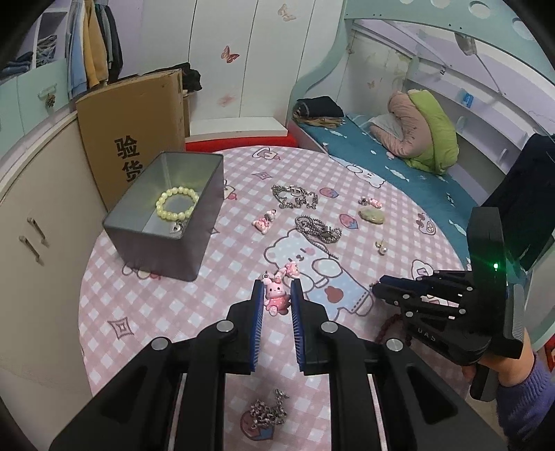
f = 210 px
From the look of it, the point at (198, 167) is 264 mm from the camera.
Going straight from the point at (186, 83) to the point at (273, 394) covers 1361 mm.
Seen from the camera, the point at (235, 134) lies at a depth of 1222 mm.
Checking the point at (186, 83) against the point at (346, 77), the one with less depth is the point at (186, 83).
The distance between the lens and the point at (289, 120) is 1502 mm.
